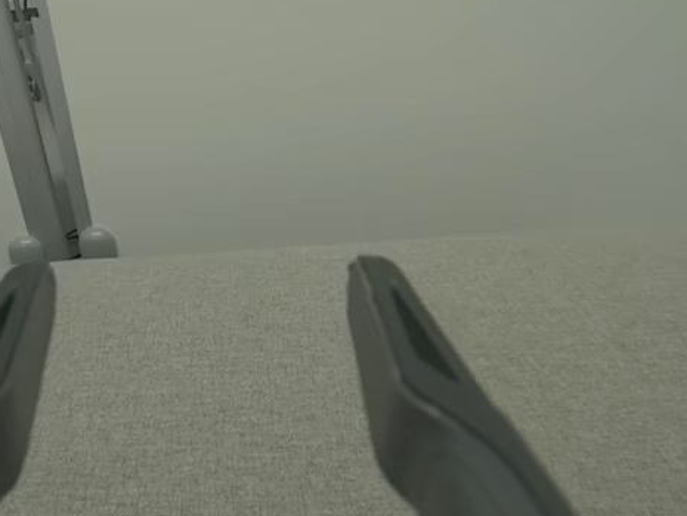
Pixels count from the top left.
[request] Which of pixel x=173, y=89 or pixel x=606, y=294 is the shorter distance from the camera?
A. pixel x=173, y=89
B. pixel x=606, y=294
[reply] B. pixel x=606, y=294
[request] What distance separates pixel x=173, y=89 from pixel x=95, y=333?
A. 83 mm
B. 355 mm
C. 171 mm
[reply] B. 355 mm
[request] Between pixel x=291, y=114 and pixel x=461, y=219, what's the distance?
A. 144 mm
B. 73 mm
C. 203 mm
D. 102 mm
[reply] C. 203 mm
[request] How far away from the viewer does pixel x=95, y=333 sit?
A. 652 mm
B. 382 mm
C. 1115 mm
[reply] B. 382 mm
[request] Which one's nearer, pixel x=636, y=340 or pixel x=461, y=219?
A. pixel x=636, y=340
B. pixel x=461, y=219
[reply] A. pixel x=636, y=340
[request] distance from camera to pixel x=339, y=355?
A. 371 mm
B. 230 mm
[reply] A. 371 mm
